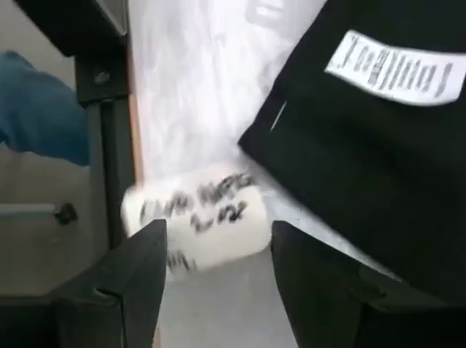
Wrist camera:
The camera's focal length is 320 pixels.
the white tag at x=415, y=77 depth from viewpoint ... 5.0 in.
